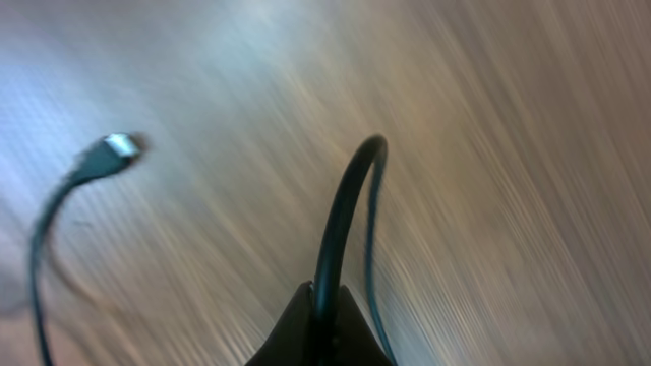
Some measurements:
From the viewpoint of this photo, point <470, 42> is 0.230 m away.
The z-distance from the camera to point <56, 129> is 0.216 m.
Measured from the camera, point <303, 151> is 0.234 m away.
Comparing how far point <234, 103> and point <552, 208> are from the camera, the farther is point <552, 208>.
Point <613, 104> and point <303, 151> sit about 0.240 m from each other.
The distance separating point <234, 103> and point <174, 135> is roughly 0.047 m.
